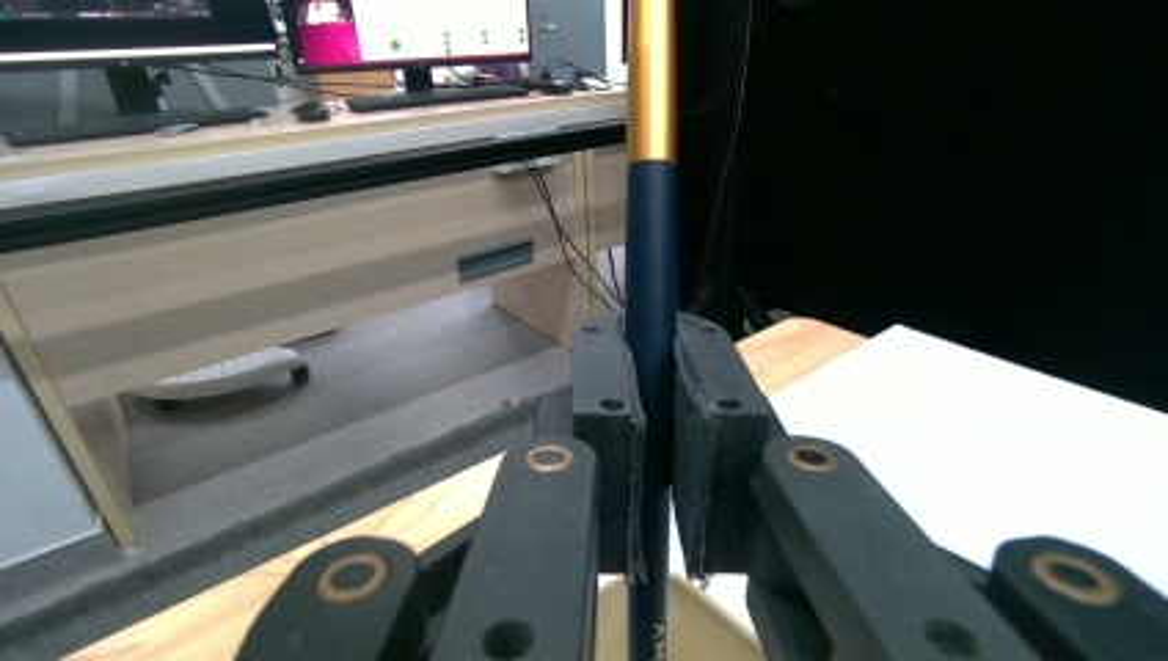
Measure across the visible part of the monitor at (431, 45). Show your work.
True size ≈ 59.0 cm
Endpoints: (290, 45), (530, 45)
Apparent size = 530 - 290 = 240 px
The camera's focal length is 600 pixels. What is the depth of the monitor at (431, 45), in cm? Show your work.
Distance from the camera = focal length · true size / apparent size = 600 · 59.0 / 240 = 147.5 cm
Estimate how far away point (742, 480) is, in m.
0.078
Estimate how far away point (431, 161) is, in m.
0.967
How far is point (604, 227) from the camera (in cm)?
162.4
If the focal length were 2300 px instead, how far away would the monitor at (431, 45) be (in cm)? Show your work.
Distance from the camera = focal length · true size / apparent size = 2300 · 59.0 / 240 = 565.4 cm
